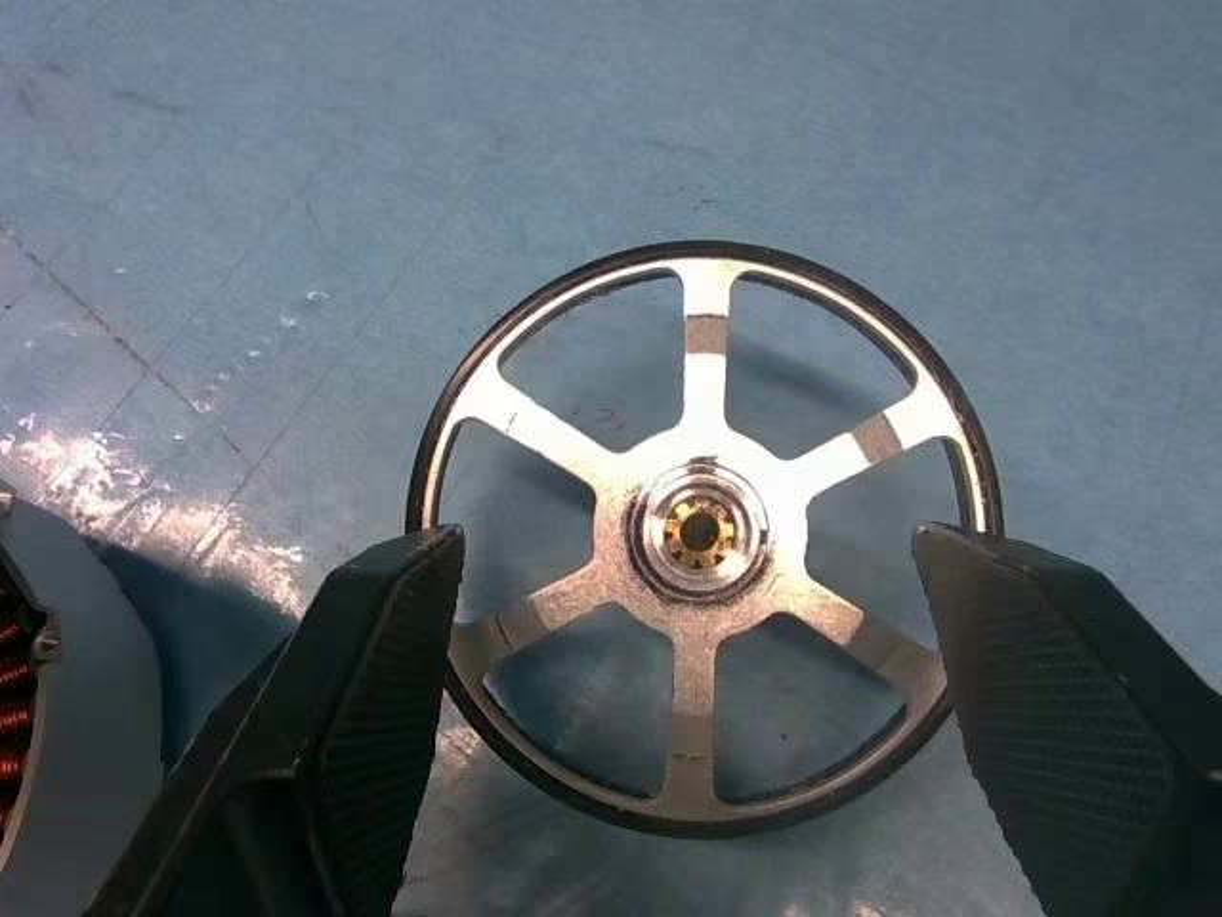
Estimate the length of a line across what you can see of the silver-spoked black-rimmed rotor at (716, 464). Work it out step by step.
True size ≈ 8.7 cm
Endpoints: (614, 820), (777, 253)
Apparent size = sqrt((777 - 614)^2 + (820 - 253)^2) = 590 px
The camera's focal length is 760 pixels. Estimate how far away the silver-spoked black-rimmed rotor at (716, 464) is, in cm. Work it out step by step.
Depth = focal length * true size / apparent size = 760 * 8.7 / 590 = 11.2 cm
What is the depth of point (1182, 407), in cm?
15.0
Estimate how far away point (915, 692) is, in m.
0.104
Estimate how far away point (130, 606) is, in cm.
12.8
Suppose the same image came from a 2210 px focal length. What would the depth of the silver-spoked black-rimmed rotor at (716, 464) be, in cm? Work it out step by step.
Depth = focal length * true size / apparent size = 2210 * 8.7 / 590 = 32.6 cm
